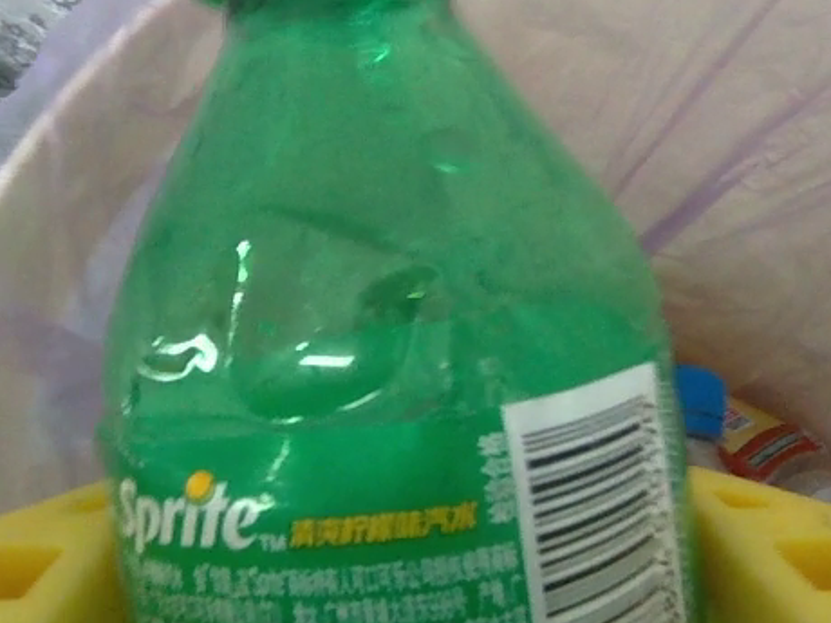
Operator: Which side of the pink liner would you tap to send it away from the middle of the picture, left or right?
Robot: left
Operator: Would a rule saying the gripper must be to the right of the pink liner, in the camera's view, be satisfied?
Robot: no
